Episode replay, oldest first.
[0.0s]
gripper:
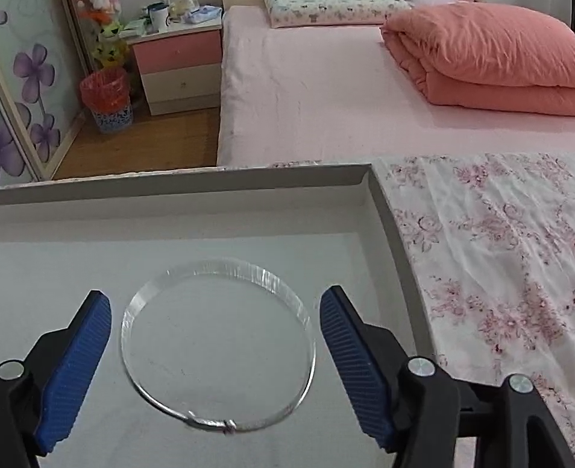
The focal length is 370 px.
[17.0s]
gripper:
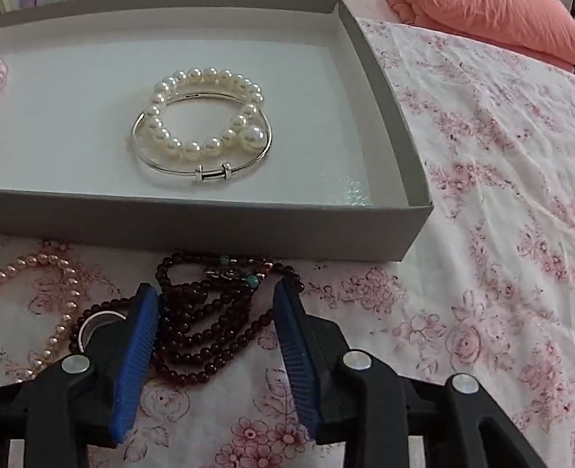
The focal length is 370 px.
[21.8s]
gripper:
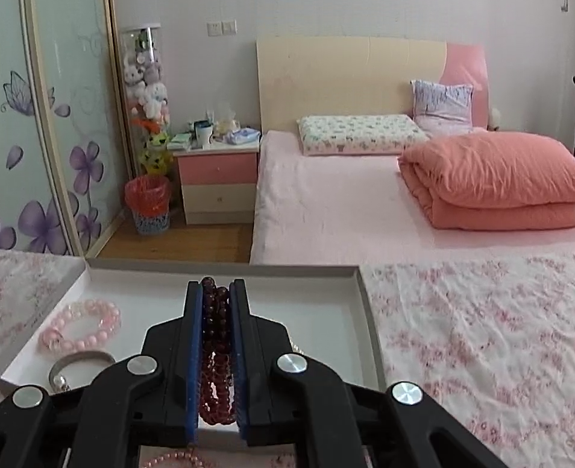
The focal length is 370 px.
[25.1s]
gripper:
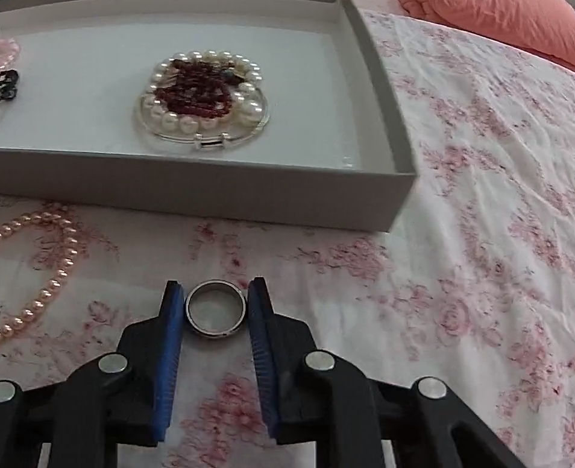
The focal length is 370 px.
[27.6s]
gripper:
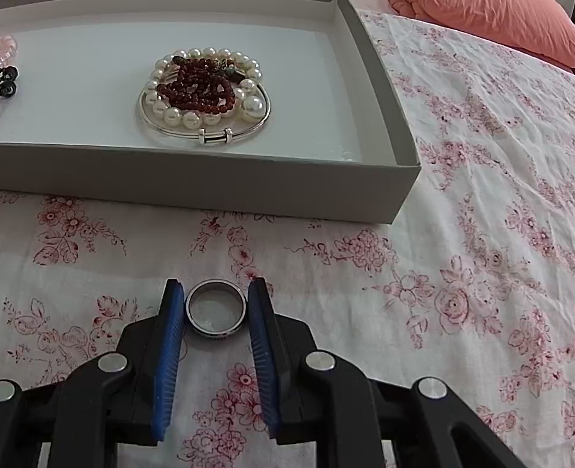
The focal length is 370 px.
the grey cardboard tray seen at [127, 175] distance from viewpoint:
13 centimeters
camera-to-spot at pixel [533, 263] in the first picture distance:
21 centimeters
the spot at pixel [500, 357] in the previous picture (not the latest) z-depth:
13 centimeters
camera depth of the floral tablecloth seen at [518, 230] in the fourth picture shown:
17 centimeters
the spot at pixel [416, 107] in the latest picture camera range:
22 centimeters
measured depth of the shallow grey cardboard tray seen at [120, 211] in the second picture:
12 centimeters
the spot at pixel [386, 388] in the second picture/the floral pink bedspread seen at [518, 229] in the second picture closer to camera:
The spot at pixel [386, 388] in the second picture
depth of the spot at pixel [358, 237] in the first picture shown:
23 centimeters
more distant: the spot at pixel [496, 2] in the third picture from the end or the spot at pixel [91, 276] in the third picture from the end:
The spot at pixel [496, 2] in the third picture from the end
